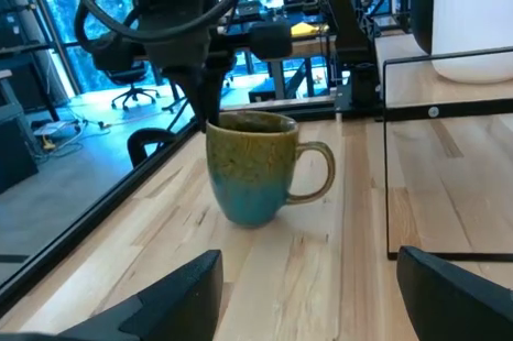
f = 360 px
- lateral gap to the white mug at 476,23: 14.5 centimeters to the right
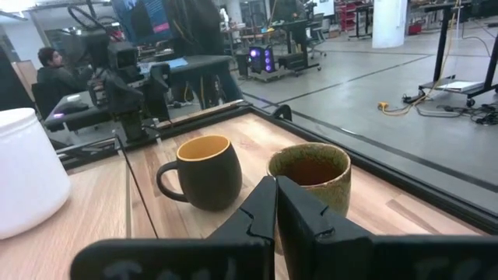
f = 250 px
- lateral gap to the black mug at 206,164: 7.4 centimeters to the left
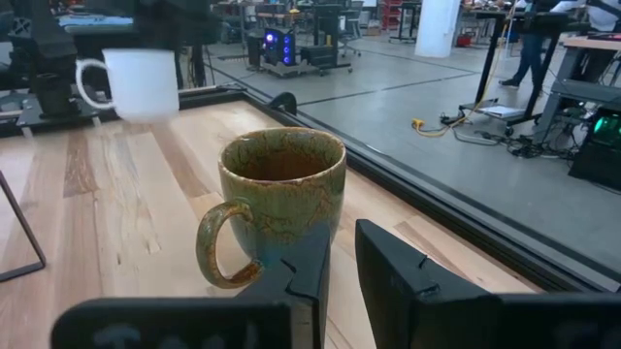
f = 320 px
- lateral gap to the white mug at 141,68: 22.2 centimeters to the left
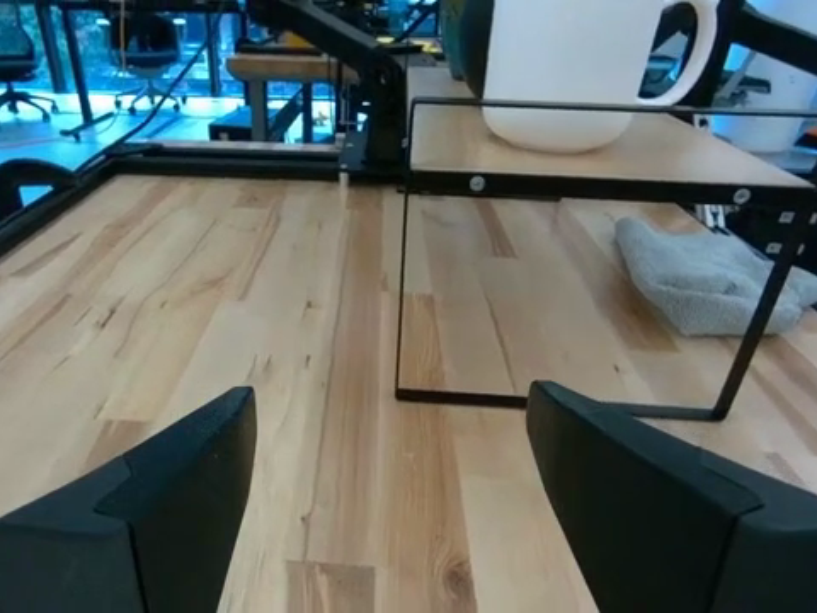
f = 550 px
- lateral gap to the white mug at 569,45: 10.9 centimeters to the right
